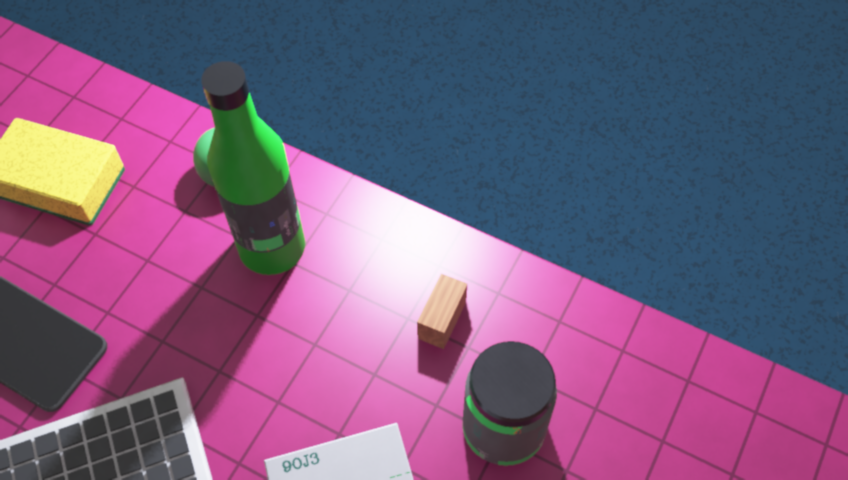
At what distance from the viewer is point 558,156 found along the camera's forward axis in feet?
6.153

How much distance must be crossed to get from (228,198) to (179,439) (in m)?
0.193

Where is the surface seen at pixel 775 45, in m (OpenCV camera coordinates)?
(0.729, -0.403, 2.010)

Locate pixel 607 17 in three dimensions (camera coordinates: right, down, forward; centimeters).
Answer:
(38.8, -47.1, 205.3)

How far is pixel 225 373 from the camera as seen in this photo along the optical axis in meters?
0.804

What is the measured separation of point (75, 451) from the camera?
0.754 m

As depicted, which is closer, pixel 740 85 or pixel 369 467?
pixel 369 467

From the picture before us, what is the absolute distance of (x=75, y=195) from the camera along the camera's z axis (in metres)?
0.848

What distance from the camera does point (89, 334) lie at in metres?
0.814

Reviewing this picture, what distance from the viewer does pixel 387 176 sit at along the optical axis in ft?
6.087

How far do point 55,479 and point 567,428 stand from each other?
0.400 meters

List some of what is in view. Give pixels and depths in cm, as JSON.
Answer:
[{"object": "sponge", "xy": [57, 171], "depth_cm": 86.1}, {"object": "block", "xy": [442, 311], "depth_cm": 79.4}]

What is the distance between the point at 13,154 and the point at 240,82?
0.321 meters

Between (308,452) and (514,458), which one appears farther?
(514,458)

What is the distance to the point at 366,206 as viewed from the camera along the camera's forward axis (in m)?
0.884

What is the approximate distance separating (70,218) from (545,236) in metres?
1.061

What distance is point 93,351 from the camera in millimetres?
806
